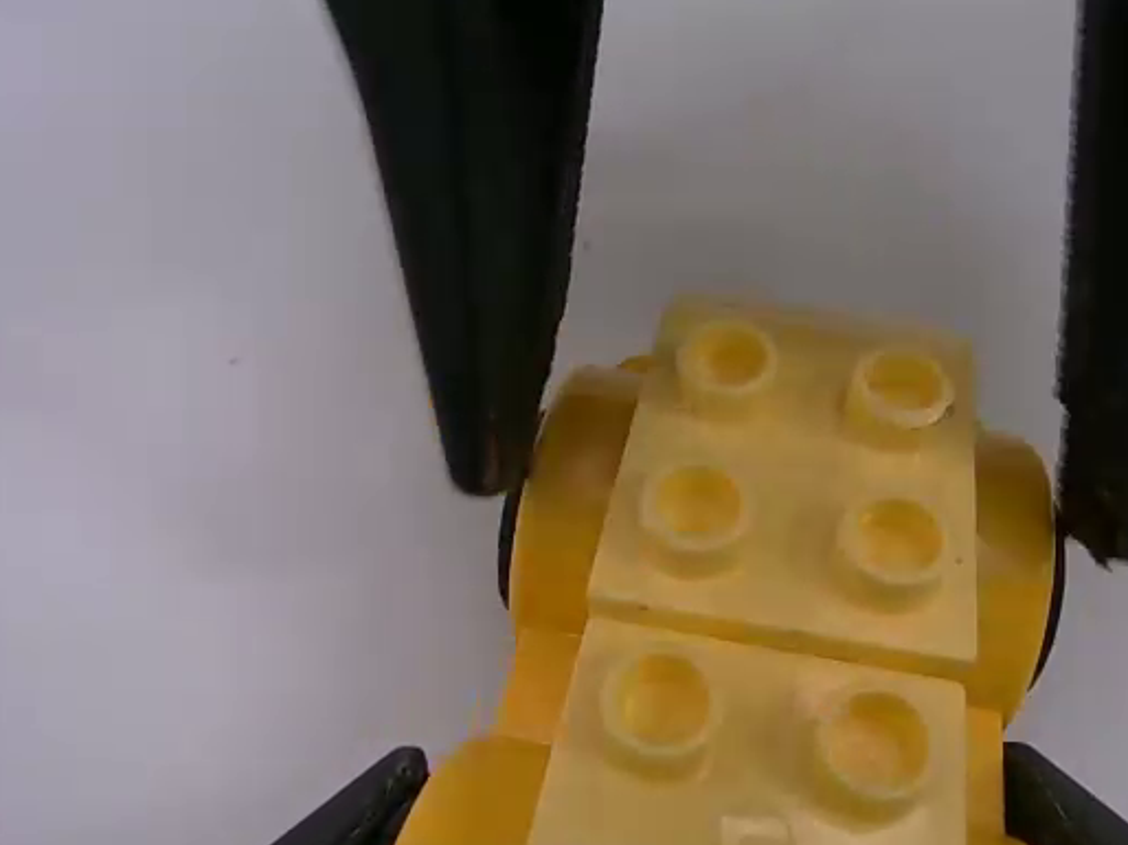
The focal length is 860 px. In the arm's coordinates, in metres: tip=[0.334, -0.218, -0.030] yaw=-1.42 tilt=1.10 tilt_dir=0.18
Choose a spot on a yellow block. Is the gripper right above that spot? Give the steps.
Yellow block: pixel (749, 839)
Spot straight below the gripper: (697, 797)
Offset right in the picture ~ 0.005 m
Offset up in the picture ~ -0.013 m
Picture right, in the arm's axes = (cos(yaw), sin(yaw)) = (cos(-1.42), sin(-1.42)) = (0.150, -0.989)
Picture up, in the arm's axes = (-sin(yaw), cos(yaw)) = (0.989, 0.150)
Move = offset right * picture right + offset up * picture up = 0.005 * (0.150, -0.989) + (-0.013) * (0.989, 0.150) = (-0.012, -0.007) m
Goal = tip + move = (0.334, -0.218) + (-0.012, -0.007) = (0.322, -0.225) m
Length of the move = sqrt((-0.012)**2 + (-0.007)**2) = 0.014 m
Lined up (within 0.02 m)? 0.014 < 0.02, so yes
